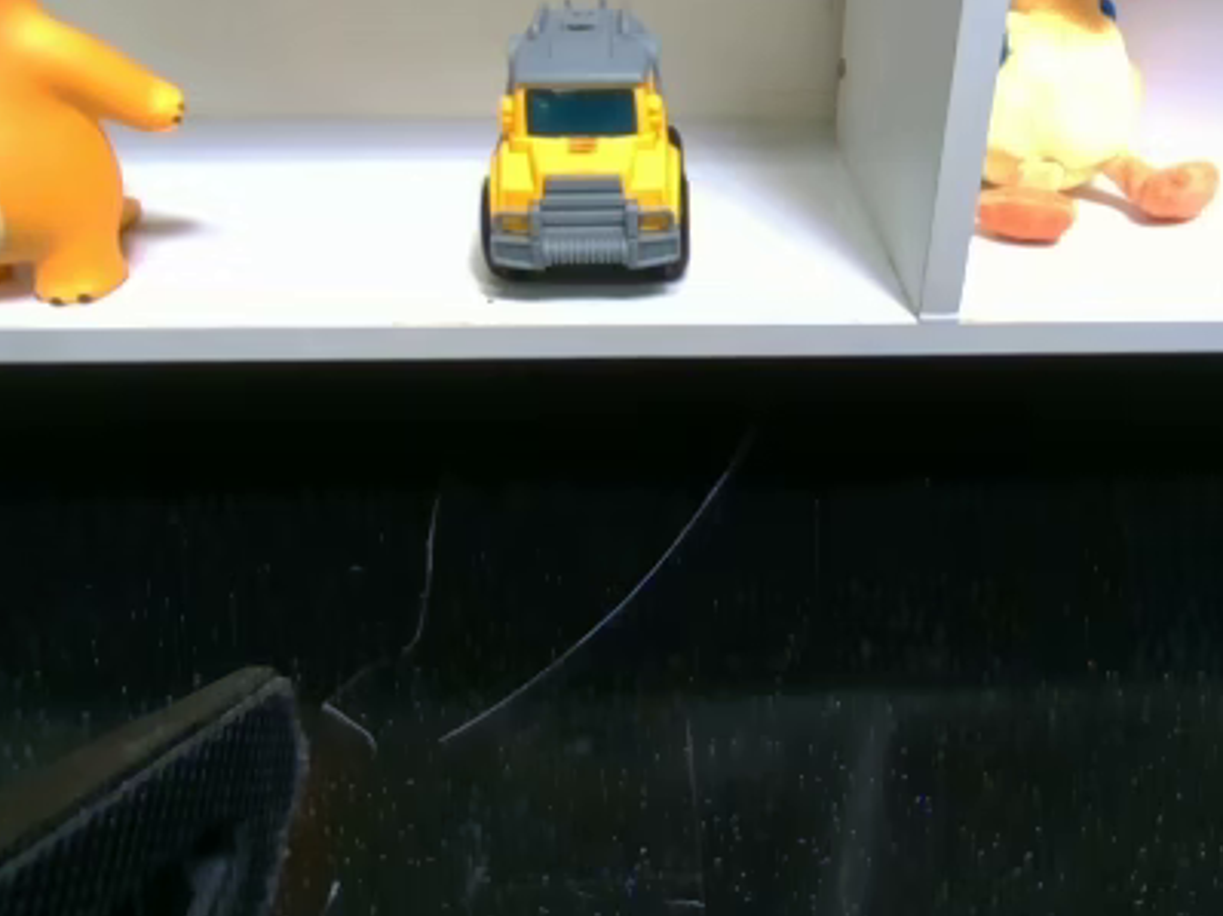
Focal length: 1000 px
A ruler laid along the yellow truck at (583, 212) would read about 8 centimeters.
The real width of the yellow truck at (583, 212) is roughly 5 centimeters.
Of the yellow truck at (583, 212) and the yellow plush duck at (1065, 84), the one with the larger depth is the yellow plush duck.
